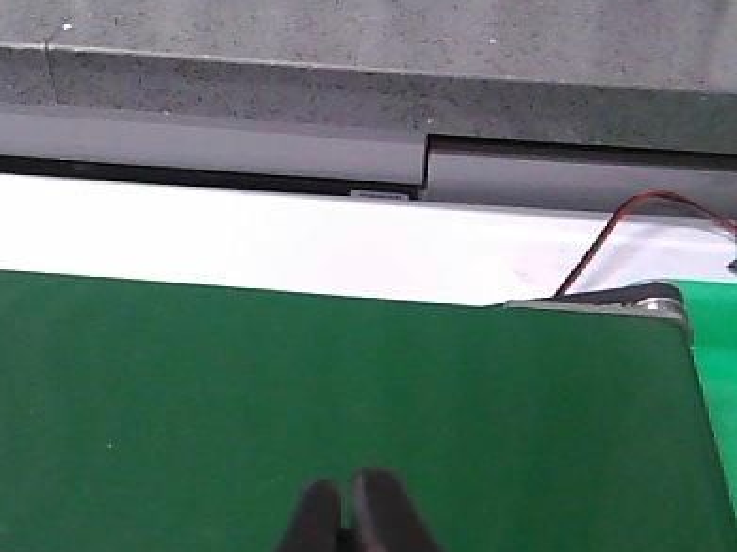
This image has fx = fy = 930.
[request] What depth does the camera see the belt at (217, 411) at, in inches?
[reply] Depth: 14.0 inches.
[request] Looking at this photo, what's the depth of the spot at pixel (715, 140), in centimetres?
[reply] Maybe 53.4 centimetres.
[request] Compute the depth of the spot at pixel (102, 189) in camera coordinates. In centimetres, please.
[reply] Estimated at 58.9 centimetres.
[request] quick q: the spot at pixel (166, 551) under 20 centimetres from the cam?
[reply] No.
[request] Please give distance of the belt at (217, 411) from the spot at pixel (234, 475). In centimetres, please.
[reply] Around 3.3 centimetres, point to point.
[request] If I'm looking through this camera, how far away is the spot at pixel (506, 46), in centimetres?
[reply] Approximately 55.7 centimetres.
